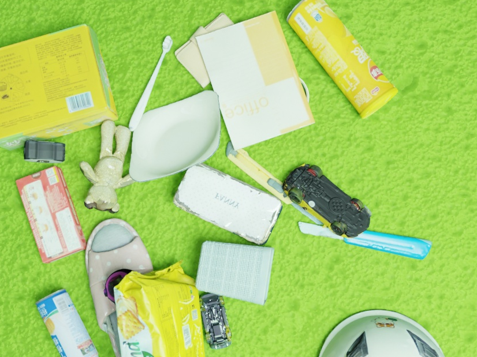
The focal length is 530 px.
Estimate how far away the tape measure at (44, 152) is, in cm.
89.5
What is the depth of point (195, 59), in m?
0.90
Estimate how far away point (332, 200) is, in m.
0.85
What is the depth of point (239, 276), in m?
0.80
